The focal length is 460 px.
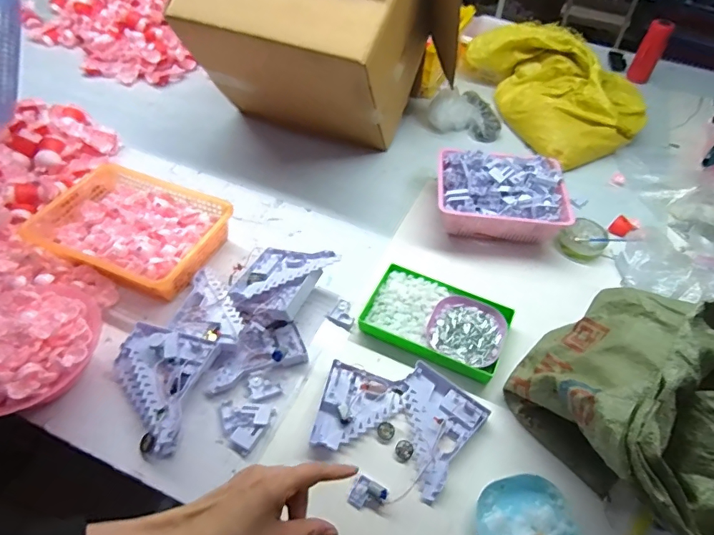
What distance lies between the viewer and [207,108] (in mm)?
1274

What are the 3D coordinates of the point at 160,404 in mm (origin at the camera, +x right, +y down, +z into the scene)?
(-280, 197, 680)

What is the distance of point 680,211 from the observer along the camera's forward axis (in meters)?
0.975

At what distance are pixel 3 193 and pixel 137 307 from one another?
0.350 meters

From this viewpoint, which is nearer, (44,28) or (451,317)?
(451,317)

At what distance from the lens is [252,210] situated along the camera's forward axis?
39.54 inches

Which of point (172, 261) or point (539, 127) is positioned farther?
point (539, 127)

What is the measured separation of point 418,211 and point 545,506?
618mm

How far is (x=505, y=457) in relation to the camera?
2.159 feet

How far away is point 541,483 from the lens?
0.634 m

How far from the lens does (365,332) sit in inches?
31.73

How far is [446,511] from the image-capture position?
2.024 ft

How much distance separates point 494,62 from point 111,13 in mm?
1156

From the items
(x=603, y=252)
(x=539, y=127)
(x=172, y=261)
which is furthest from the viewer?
(x=539, y=127)

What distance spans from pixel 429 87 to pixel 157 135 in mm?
742

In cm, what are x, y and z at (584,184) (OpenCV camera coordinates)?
(55.3, -20.2, 108.3)

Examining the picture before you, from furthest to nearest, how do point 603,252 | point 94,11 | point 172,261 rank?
point 94,11 > point 603,252 > point 172,261

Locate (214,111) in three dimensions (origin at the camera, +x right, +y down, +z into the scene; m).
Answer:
(-0.377, -0.419, 1.267)

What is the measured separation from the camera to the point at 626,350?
1.912 ft

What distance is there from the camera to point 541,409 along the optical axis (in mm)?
679

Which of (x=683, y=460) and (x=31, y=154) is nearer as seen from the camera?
(x=683, y=460)

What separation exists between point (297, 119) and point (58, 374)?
76.3cm

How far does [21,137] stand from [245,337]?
2.314 ft
